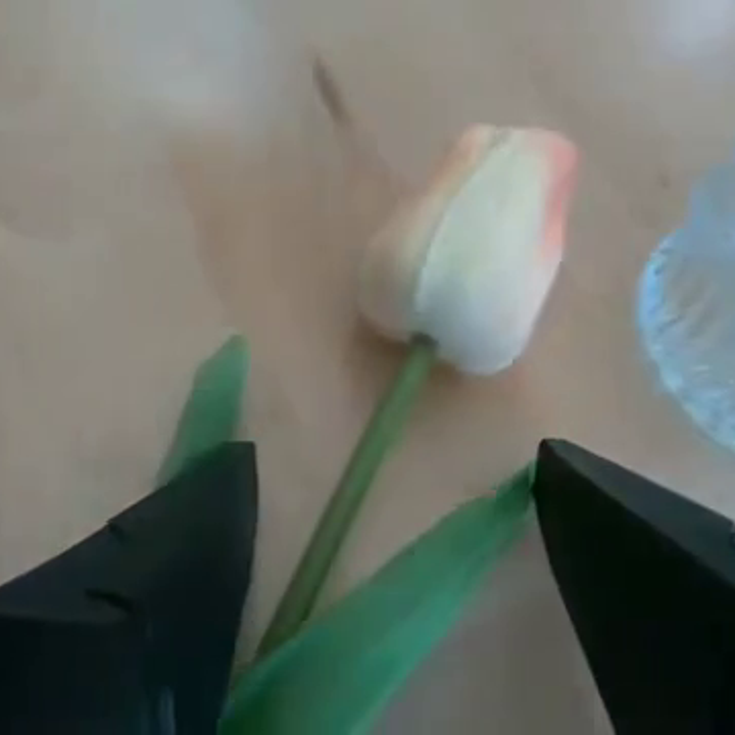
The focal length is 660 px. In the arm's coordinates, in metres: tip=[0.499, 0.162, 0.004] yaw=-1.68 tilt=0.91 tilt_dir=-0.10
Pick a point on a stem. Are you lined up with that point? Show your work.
Stem: at (380, 435)
Going straight down, the gripper lands at: (390, 499)
Offset right in the image: about -0.001 m
Offset up in the image: about 0.011 m
Image right, in the arm's axes = (cos(yaw), sin(yaw)) = (cos(-1.68), sin(-1.68)) = (-0.109, -0.994)
Image up, in the arm's axes = (-sin(yaw), cos(yaw)) = (0.994, -0.109)
Move = offset right * image right + offset up * image up = -0.001 * (-0.109, -0.994) + 0.011 * (0.994, -0.109) = (0.011, 0.000) m
Target = tip + move = (0.499, 0.162) + (0.011, 0.000) = (0.510, 0.162) m
Length of the move = sqrt(0.011^2 + 0.000^2) = 0.011 m
Lined up (within 0.02 m)? 0.011 < 0.02, so yes
